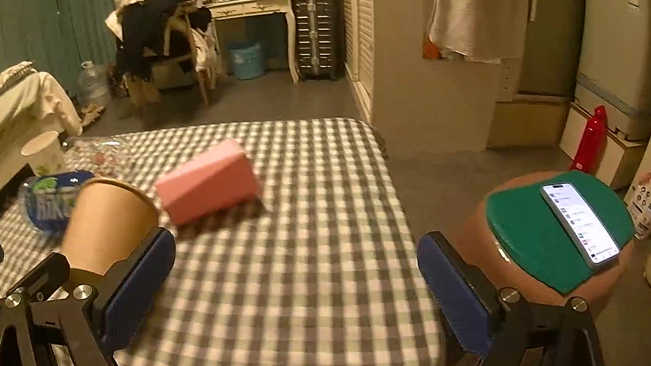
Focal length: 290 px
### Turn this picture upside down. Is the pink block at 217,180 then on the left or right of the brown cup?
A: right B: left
B

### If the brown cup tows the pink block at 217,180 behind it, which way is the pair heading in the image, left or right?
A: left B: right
A

